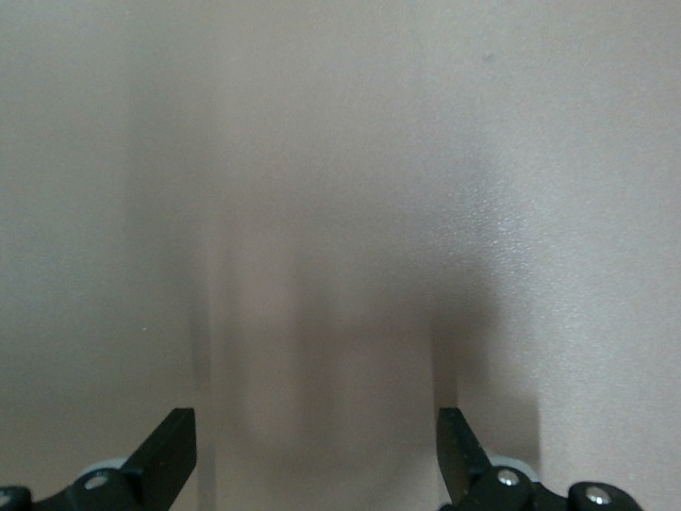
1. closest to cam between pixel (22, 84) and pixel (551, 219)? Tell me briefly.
Between pixel (22, 84) and pixel (551, 219), the one closer to the camera is pixel (551, 219).
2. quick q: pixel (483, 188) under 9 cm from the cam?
no
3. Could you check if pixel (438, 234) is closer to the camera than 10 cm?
no
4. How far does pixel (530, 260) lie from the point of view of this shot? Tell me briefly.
In camera coordinates, pixel (530, 260) has a depth of 14.3 cm.
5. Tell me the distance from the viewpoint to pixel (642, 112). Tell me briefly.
The estimated depth of pixel (642, 112) from the camera is 13.7 cm.
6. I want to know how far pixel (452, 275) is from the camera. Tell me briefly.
Relative to the camera, pixel (452, 275) sits at a depth of 14.8 cm.
